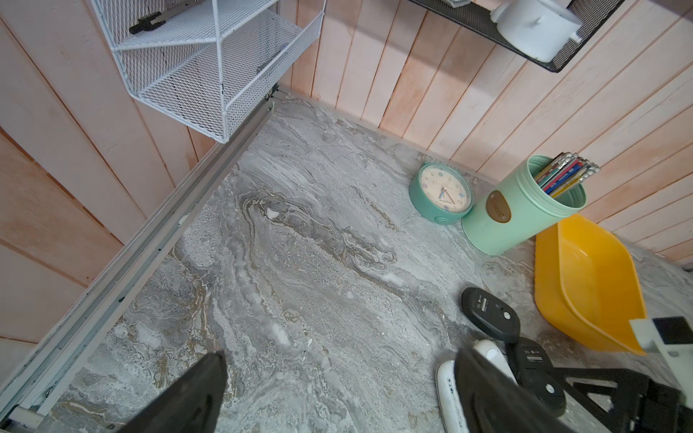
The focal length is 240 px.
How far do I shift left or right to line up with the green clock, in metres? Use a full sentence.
In the left-right direction, the green clock is displaced from the claw by 0.195 metres right.
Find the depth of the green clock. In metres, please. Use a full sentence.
The green clock lies at roughly 0.480 metres from the camera.
